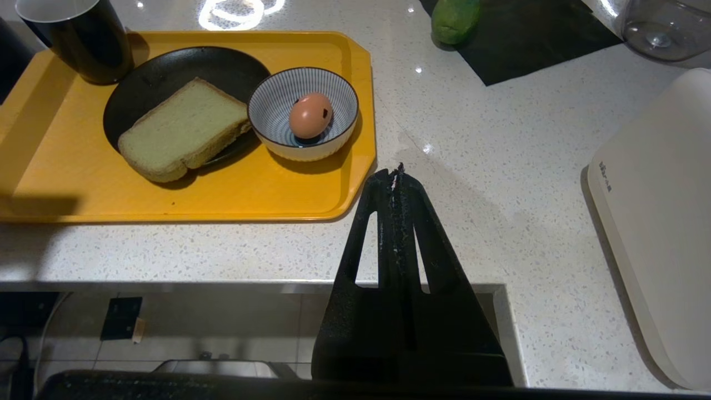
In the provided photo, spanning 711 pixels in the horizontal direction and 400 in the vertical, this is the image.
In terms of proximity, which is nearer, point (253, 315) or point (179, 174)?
point (179, 174)

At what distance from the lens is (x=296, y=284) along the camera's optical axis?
1.108 feet

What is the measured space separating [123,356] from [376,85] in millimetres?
1153

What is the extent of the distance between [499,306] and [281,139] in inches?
11.09

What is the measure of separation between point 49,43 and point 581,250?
2.029 feet

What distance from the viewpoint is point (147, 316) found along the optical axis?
114.8cm

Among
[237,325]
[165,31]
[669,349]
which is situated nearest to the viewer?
[669,349]

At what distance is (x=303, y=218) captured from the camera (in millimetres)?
354

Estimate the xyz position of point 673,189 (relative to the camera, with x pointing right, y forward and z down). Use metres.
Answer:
(0.256, 0.290, -0.010)

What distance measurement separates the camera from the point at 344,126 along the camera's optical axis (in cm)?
38.9

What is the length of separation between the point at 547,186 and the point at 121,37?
534mm

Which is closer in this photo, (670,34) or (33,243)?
(33,243)

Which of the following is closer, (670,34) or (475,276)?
(475,276)

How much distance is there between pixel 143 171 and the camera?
14.35 inches

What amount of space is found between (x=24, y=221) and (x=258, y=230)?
0.771ft

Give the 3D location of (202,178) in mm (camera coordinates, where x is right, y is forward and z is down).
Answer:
(-170, 393, -25)

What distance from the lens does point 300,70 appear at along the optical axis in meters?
0.398

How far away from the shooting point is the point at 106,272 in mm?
341

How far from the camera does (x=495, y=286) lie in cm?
34.1

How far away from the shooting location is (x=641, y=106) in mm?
460

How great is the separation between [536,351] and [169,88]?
1.634ft

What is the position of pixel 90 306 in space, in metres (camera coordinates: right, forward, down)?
(-0.879, 1.169, 0.344)

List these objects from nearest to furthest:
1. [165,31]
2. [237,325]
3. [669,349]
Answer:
[669,349] < [165,31] < [237,325]
